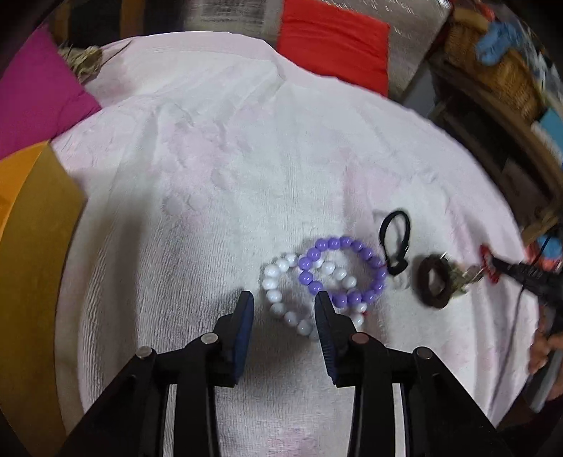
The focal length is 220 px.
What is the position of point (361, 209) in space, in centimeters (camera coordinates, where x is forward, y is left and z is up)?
(17.5, -6.7, 1.6)

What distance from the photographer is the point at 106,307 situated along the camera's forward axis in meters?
0.090

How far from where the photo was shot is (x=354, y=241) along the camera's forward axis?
152mm

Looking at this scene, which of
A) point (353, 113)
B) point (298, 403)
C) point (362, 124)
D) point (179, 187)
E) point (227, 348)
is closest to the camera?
point (227, 348)

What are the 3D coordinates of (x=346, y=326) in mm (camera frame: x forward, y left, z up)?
(85, -28, -42)

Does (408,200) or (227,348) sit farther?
(408,200)

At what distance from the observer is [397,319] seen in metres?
0.129

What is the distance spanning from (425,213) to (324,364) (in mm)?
184

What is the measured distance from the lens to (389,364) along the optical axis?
2.27 inches

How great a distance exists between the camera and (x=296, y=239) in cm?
15.3

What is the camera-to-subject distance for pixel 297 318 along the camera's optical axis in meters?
0.122

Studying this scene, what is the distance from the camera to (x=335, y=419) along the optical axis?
0.286ft

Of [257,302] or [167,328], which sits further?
[257,302]

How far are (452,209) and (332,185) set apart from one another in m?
0.180

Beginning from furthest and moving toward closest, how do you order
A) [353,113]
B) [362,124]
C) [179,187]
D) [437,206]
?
[353,113], [362,124], [437,206], [179,187]

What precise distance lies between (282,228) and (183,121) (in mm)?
160

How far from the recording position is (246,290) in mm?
124

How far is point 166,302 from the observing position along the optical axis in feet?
0.351

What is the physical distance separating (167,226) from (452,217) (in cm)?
29.5

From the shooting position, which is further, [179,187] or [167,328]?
[179,187]

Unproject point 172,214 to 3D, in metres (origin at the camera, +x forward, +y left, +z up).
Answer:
(0.137, 0.075, 0.010)

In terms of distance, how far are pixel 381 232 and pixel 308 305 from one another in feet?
0.280

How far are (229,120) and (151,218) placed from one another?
145 millimetres
